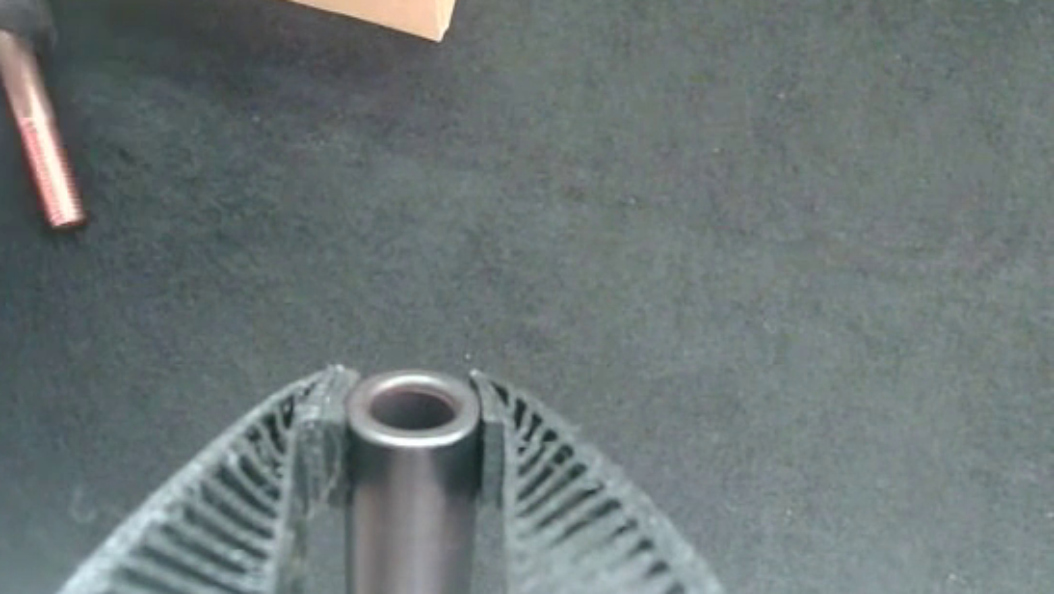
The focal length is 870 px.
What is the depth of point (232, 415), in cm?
23.3
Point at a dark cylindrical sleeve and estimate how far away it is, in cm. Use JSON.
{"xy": [405, 523], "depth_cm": 12.1}
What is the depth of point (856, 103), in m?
0.246
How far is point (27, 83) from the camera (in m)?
0.235
